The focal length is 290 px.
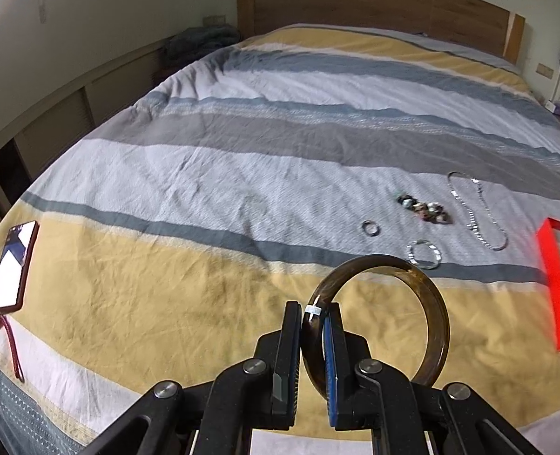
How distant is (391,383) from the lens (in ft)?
0.219

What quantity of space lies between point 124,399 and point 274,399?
0.680 feet

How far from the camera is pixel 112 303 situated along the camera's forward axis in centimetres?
25.6

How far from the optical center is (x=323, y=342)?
10.0 cm

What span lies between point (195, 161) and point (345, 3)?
1.563 m

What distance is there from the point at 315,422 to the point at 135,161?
1.518 feet

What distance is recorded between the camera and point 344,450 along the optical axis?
0.167 meters

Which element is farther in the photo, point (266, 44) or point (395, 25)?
point (395, 25)

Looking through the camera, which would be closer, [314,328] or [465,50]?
[314,328]

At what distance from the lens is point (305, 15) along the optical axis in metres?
1.385

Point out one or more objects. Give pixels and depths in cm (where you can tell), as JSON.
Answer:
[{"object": "phone", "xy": [15, 264]}, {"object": "dark brown bangle", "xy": [427, 306]}, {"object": "bed", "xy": [259, 143], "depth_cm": 48.1}]

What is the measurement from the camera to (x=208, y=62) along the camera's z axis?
0.925 m

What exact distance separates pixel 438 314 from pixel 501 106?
1.044 meters

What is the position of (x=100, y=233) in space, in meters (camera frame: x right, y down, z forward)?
(-0.235, 0.005, 0.322)

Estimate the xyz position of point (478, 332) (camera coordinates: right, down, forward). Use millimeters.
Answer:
(194, 104, 220)

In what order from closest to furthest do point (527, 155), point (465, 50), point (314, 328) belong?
point (314, 328) < point (527, 155) < point (465, 50)

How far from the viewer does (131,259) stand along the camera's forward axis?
0.294 metres

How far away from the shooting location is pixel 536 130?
621mm
